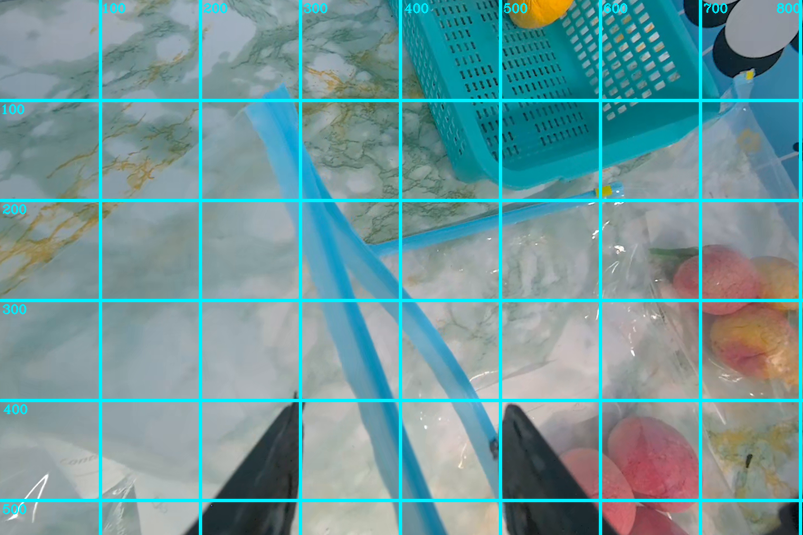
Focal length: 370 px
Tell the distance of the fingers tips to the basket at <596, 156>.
27.1 centimeters
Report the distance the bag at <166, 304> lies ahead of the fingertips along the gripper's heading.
16.3 centimeters
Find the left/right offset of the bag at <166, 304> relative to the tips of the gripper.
left 17.4 centimeters
